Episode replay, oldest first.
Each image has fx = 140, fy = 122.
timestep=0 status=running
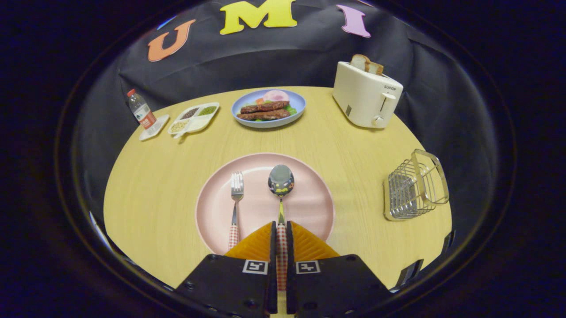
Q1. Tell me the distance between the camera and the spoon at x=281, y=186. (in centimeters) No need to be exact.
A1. 18 cm

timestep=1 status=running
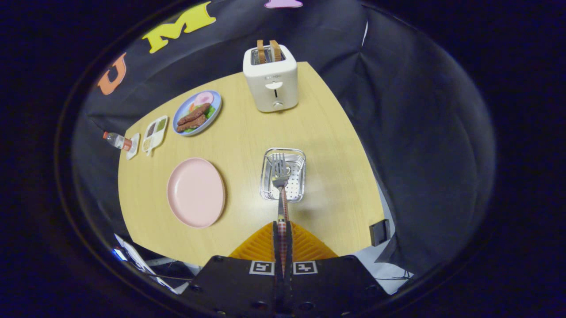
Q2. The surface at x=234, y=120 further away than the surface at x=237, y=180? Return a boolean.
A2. True

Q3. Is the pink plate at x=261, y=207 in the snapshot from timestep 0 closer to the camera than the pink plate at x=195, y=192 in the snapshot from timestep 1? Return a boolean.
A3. True

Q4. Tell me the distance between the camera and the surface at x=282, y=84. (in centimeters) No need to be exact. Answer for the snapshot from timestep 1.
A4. 28 cm

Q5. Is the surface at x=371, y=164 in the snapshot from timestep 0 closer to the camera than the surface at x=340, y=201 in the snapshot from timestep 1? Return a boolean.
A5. True

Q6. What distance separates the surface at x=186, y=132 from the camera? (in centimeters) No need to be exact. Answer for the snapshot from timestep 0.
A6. 34 cm

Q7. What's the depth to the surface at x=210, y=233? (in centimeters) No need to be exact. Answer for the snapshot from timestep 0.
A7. 16 cm

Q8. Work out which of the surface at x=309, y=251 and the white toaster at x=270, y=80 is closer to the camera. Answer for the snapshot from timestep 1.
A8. The surface at x=309, y=251

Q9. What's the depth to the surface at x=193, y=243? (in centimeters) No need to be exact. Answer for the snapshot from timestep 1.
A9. 28 cm

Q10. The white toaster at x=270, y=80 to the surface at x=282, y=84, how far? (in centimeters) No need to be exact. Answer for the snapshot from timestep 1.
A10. 3 cm

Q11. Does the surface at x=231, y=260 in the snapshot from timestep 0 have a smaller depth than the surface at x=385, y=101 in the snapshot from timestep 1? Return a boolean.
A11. True

